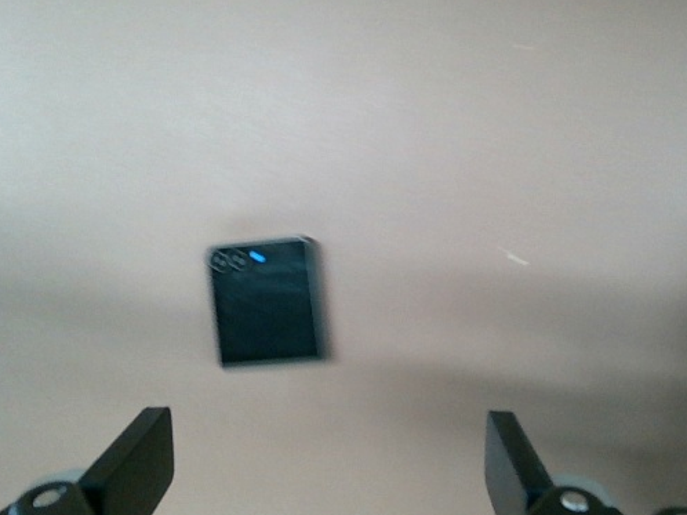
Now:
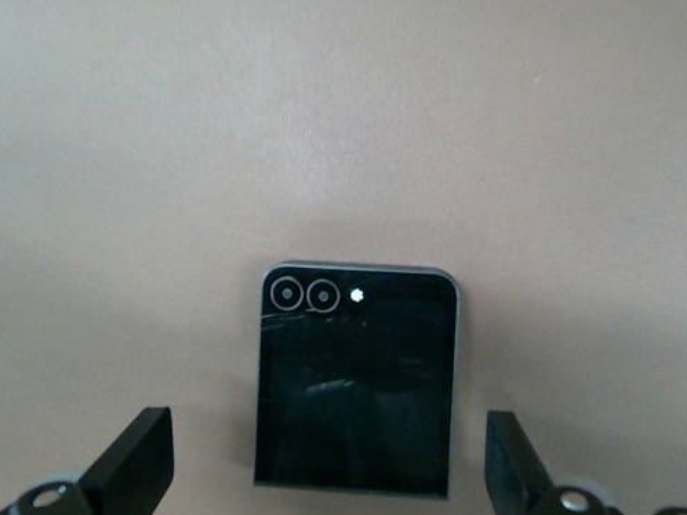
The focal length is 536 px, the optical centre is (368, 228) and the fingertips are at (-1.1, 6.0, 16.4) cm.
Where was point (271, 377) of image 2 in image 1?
[218, 310]
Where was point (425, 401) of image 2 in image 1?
[300, 308]
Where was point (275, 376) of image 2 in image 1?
[220, 309]
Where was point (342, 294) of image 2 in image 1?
[249, 258]
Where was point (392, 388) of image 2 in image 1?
[284, 306]
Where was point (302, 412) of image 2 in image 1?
[238, 327]
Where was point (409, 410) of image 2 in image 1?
[295, 318]
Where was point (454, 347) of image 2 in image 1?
[308, 274]
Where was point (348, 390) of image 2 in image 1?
[261, 310]
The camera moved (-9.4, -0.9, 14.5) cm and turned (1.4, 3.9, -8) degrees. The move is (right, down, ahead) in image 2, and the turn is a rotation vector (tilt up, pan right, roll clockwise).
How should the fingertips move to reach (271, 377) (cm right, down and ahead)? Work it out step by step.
In image 1: (218, 310)
Lens distortion: small
Corrected for the turn = (218, 310) rotated by (-1.4, -3.9, 8) degrees = (166, 301)
Disparity in x = 166 - 271 = -105 px
Pixels from centre = 166 - 368 = -202 px
Depth = (focal length * move right - pixels from centre * move ahead) / disparity = (536 * (-9.4) - (-202) * 14.5) / (-105) = (-5038.4 - (-2929)) / (-105) = -2109.4 / (-105) = 20.1 cm
Right of the camera = (x - centre x) * depth / focal length = (271 - 368) * 20.1 / 536 = -3.6 cm
Down from the camera = (y - centre y) * depth / focal length = (377 - 228) * 20.1 / 536 = 5.6 cm
From the fingertips = (right, down, depth) - fingertips = (-3.6, 5.6, 20.1) - (-1.1, 6.0, 16.4) = (-2.5, -0.4, 3.7) cm
Is that point where the fingertips would close? no
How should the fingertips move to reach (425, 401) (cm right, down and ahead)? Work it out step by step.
In image 1: (300, 308)
Lens distortion: small
Corrected for the turn = (300, 308) rotated by (-1.4, -3.9, 8) degrees = (251, 309)
Disparity in x = 251 - 425 = -174 px
Pixels from centre = 251 - 368 = -117 px
Depth = (focal length * move right - pixels from centre * move ahead) / disparity = (536 * (-9.4) - (-117) * 14.5) / (-174) = (-5038.4 - (-1696.5)) / (-174) = -3341.9 / (-174) = 19.2 cm
Right of the camera = (x - centre x) * depth / focal length = (425 - 368) * 19.2 / 536 = 2.0 cm
Down from the camera = (y - centre y) * depth / focal length = (401 - 228) * 19.2 / 536 = 6.2 cm
From the fingertips = (right, down, depth) - fingertips = (2.0, 6.2, 19.2) - (-1.1, 6.0, 16.4) = (3.1, 0.2, 2.8) cm
Is that point where the fingertips would close? no
